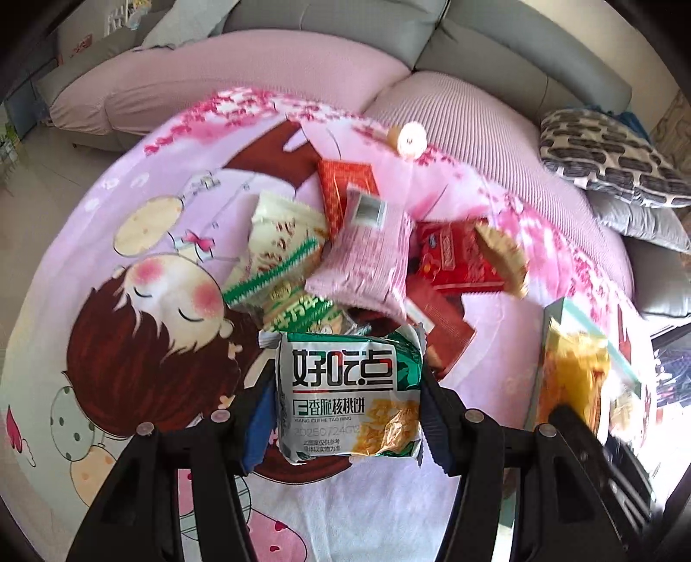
Depth to the spot at (291, 195), please. (Unit: meters) Digits only.

0.204

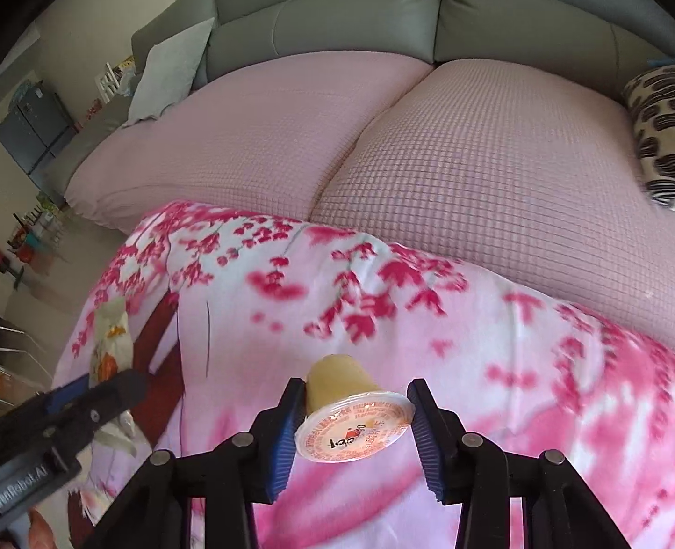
Depth to the spot at (353, 328), please. (Unit: meters) Digits only.

0.171

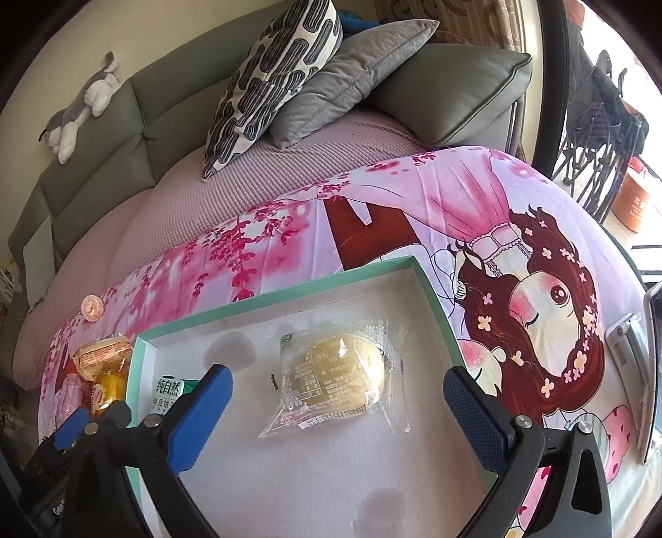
Depth to the spot at (514, 280), please. (Unit: meters) Digits only.

0.182

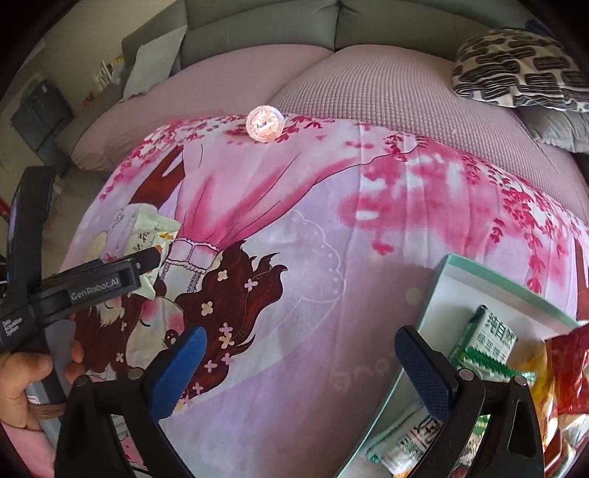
Depth to the spot at (268, 405), please. (Unit: meters) Digits only.

0.138

